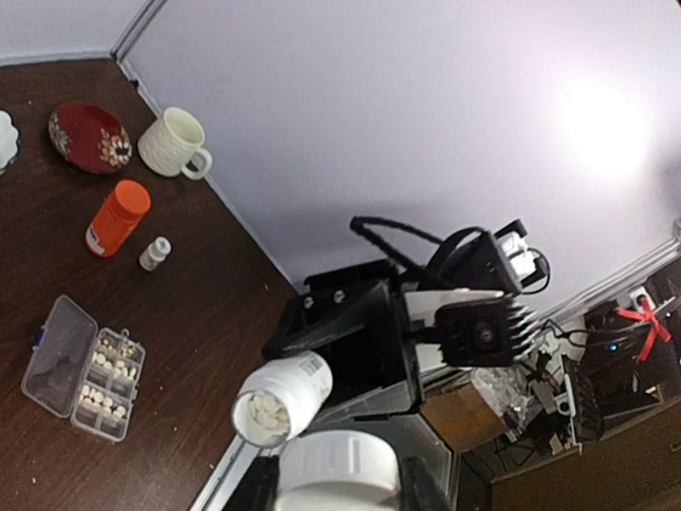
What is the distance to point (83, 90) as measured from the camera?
60.7 centimetres

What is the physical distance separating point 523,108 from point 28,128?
0.81 meters

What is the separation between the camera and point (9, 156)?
1.298ft

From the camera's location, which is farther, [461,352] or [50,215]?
[50,215]

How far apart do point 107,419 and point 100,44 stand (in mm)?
748

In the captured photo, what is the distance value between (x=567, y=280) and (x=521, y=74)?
0.40m

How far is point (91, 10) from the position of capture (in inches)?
22.96

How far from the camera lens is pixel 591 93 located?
589 mm

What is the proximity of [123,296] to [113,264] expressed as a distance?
4.9cm

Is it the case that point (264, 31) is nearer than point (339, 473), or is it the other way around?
point (339, 473)

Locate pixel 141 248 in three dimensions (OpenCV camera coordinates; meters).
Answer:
(-0.297, -0.011, 0.563)

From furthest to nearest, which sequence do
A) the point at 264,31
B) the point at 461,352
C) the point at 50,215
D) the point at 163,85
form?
the point at 163,85 > the point at 264,31 > the point at 50,215 > the point at 461,352

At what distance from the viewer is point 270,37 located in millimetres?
699

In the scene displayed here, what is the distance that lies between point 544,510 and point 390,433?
7.742ft

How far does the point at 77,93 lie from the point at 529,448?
443.4 centimetres

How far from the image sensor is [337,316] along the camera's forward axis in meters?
0.21

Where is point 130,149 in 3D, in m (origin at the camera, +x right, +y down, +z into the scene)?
(-0.355, -0.182, 0.618)

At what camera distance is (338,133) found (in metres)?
0.74

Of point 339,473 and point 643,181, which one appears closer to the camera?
point 339,473

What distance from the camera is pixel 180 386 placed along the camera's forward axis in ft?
1.63

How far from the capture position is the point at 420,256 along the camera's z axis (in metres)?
0.79

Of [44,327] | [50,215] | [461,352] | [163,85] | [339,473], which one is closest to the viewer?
[339,473]

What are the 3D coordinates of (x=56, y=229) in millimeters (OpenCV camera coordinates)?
(-377, -37, 454)
